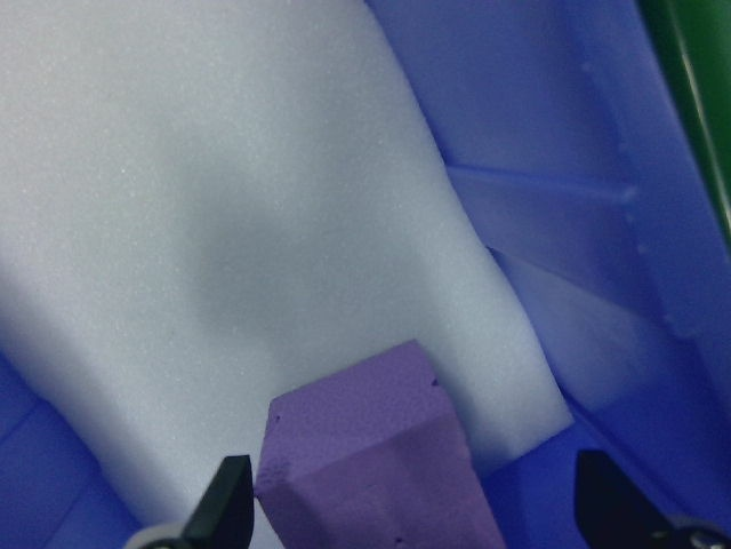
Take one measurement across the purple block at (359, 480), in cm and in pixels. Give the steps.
Physical size ≈ 5.9 cm
Endpoints: (267, 515), (466, 441)
Apparent size = √((466 − 267)² + (515 − 441)²) = 212 px
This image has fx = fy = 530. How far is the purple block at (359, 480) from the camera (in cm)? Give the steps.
Distance from the camera = focal length × physical size ÷ apparent size = 530 × 5.9 ÷ 212 = 14.8 cm
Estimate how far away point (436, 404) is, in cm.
15.2
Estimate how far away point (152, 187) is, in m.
0.18
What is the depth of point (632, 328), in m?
0.12
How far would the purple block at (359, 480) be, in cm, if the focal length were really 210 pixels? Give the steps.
Distance from the camera = focal length × physical size ÷ apparent size = 210 × 5.9 ÷ 212 = 5.8 cm
